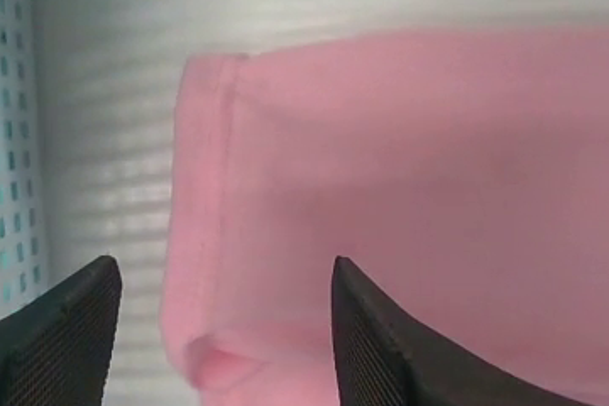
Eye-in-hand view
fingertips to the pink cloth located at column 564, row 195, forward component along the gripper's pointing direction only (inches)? 2.1 inches
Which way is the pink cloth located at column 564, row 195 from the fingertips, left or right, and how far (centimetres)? right: 10.7 centimetres
